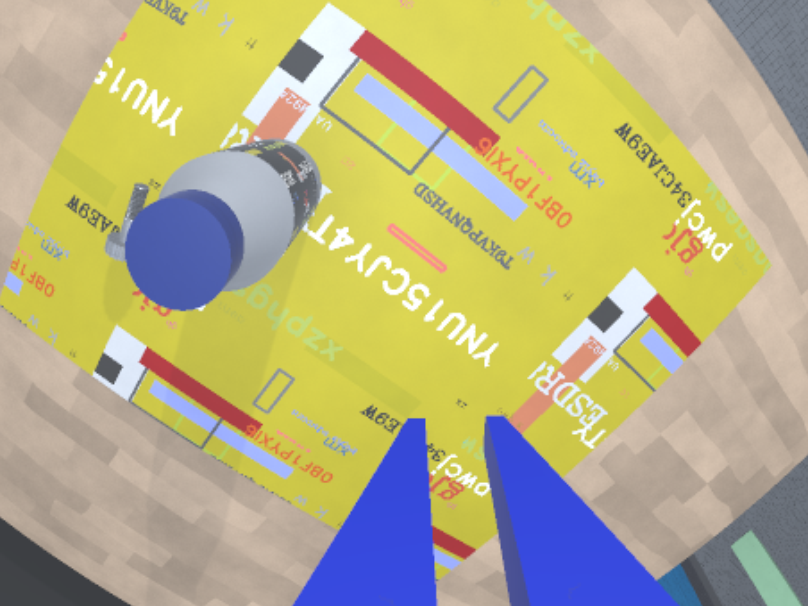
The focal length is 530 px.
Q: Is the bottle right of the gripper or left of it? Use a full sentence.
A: To bring the tool in line with the bottle, nudge it left.
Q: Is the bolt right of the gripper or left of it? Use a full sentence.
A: To bring the tool in line with the bolt, nudge it left.
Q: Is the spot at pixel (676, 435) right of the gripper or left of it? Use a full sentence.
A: To bring the tool in line with the spot at pixel (676, 435), nudge it right.
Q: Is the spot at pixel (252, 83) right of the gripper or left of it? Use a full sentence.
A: To bring the tool in line with the spot at pixel (252, 83), nudge it left.
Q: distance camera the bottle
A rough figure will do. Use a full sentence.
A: The bottle is at a depth of 12 cm.
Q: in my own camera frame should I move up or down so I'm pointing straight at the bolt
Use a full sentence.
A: To aim directly at the bolt, the end effector must shift, in its own camera frame, up.
